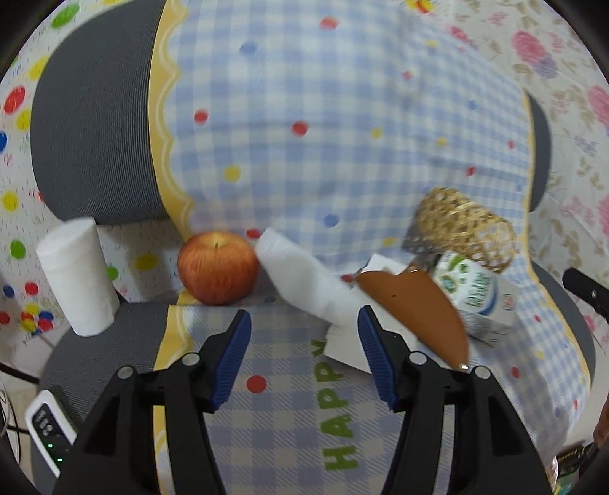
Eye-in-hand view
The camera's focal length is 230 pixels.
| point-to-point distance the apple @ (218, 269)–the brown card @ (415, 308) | 18.6 cm |
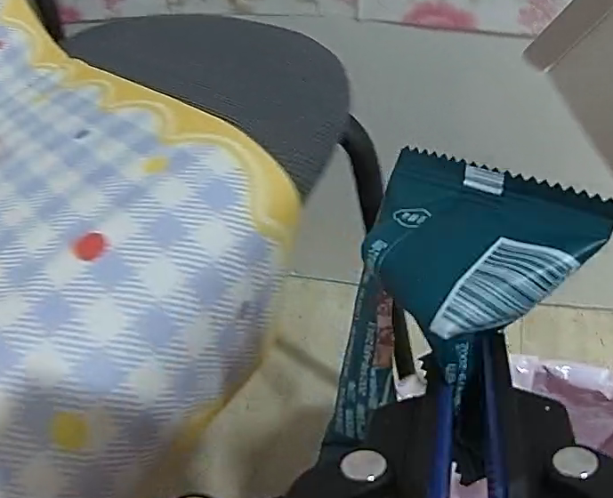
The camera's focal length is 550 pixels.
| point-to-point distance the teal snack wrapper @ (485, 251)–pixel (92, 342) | 16.1 cm |
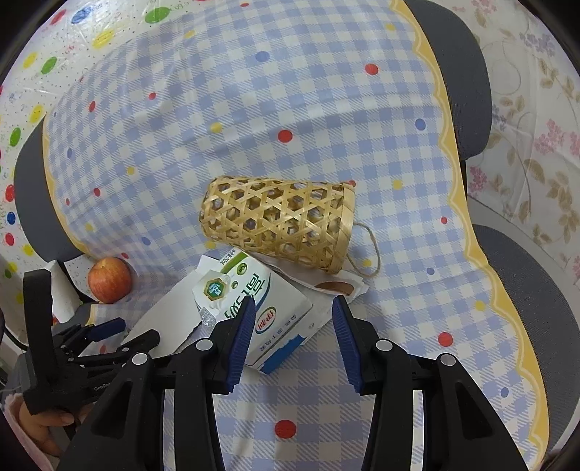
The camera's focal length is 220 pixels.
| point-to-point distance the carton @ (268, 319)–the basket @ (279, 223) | 7.5 cm |
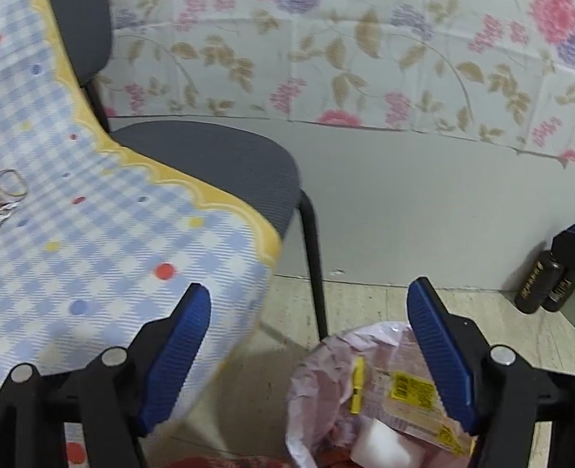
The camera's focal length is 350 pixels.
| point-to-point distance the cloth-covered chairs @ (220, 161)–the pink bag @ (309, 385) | 27.1 cm |
